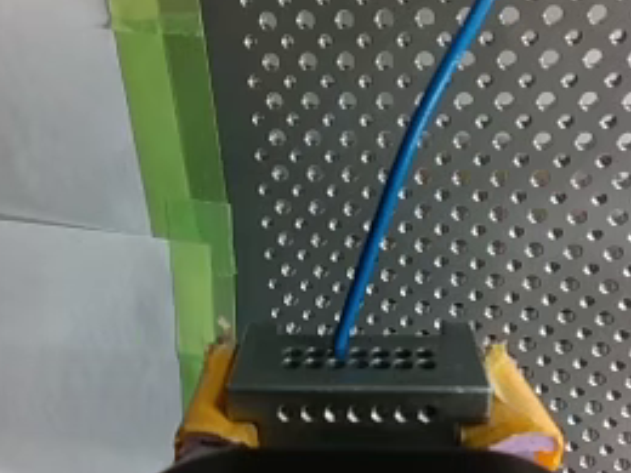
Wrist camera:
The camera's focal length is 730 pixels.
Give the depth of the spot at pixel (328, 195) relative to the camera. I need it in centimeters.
40.7 cm.
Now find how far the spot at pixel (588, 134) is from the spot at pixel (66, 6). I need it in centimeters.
28.0 cm.
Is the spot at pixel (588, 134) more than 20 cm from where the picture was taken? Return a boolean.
True
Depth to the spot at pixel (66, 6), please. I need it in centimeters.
40.1 cm.
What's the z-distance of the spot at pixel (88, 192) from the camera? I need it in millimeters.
445 mm.
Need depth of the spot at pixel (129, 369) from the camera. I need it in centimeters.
49.7 cm.
